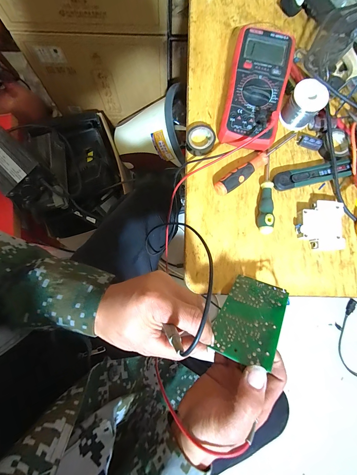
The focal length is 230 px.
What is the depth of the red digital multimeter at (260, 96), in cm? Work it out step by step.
Edges: (271, 30), (246, 147)
True size across the view ≈ 19.6 cm
Size in pixels = √((271 - 246)² + (147 - 30)²) = 120 px
Depth = focal length · true size / size in pixels = 230 · 19.6 / 120 = 37.6 cm
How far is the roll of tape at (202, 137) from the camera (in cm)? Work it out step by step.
Edges: (200, 123), (200, 156)
True size across the view ≈ 5.5 cm
Size in pixels = 156 - 123 = 33 px
Depth = focal length · true size / size in pixels = 230 · 5.5 / 33 = 38.3 cm
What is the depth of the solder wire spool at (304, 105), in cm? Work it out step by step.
Edges: (323, 84), (283, 126)
True size across the view ≈ 9.4 cm
Size in pixels = √((323 - 283)² + (126 - 84)²) = 58 px
Depth = focal length · true size / size in pixels = 230 · 9.4 / 58 = 37.3 cm
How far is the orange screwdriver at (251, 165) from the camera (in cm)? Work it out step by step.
Edges: (216, 192), (296, 133)
True size across the view ≈ 16.0 cm
Size in pixels = √((296 - 216)² + (192 - 133)²) = 99 px
Depth = focal length · true size / size in pixels = 230 · 16.0 / 99 = 37.2 cm
